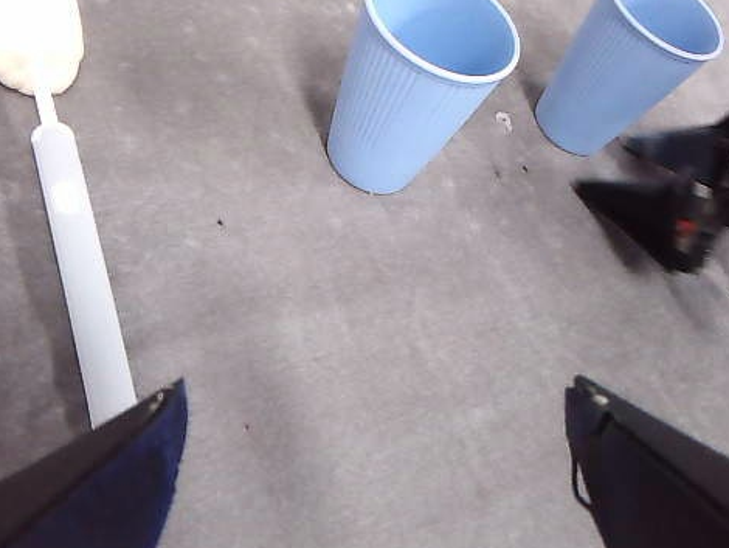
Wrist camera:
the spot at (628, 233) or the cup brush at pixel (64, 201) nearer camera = cup brush at pixel (64, 201)
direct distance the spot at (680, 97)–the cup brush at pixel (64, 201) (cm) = 49.0
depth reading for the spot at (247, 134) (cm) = 40.0
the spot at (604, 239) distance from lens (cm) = 45.8
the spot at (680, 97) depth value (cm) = 58.1
